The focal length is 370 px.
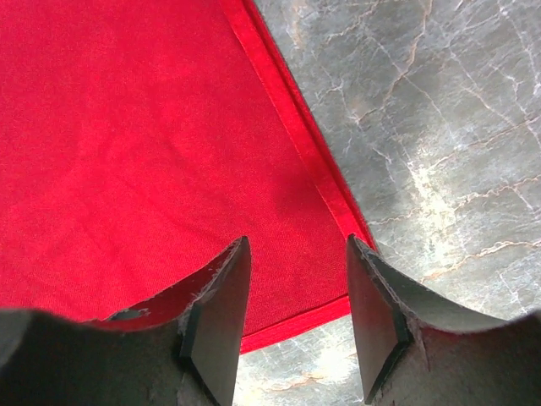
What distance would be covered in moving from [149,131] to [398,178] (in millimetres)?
117

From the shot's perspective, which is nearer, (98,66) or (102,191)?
(98,66)

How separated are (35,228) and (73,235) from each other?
0.024 m

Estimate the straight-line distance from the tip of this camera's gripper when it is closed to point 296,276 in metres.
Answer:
0.042

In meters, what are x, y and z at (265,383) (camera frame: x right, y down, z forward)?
(-0.003, 0.110, 0.223)

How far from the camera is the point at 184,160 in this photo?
0.584ft

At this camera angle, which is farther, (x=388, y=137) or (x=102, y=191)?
(x=102, y=191)

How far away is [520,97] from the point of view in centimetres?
13.2

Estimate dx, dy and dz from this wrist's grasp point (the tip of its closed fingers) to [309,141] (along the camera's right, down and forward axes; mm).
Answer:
(6, -44, 10)

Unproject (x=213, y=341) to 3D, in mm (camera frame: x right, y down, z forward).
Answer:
(-13, 31, 83)

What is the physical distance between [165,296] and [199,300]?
1.1cm

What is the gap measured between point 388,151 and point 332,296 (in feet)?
0.259

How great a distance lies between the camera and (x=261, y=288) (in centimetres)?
19.4

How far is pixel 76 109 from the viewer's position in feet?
0.599

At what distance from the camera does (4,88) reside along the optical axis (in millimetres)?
188

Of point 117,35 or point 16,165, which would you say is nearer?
point 117,35

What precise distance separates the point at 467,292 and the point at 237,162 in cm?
12.6

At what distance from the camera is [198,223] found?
0.189m

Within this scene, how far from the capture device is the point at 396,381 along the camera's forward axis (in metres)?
0.066

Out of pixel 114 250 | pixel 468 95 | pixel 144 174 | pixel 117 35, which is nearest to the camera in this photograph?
pixel 468 95

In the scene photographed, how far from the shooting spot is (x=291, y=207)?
0.173 metres

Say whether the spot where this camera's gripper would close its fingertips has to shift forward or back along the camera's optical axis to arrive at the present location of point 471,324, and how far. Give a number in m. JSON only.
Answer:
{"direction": "back", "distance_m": 0.086}

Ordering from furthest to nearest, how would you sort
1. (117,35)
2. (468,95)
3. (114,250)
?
(114,250), (117,35), (468,95)

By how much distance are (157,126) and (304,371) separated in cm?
15.7

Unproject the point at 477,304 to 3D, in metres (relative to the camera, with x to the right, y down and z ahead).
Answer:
(0.100, 0.049, 0.169)

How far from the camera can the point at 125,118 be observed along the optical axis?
0.583 ft

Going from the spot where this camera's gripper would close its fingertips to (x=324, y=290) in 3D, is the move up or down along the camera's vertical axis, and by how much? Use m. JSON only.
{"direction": "down", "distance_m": 0.027}
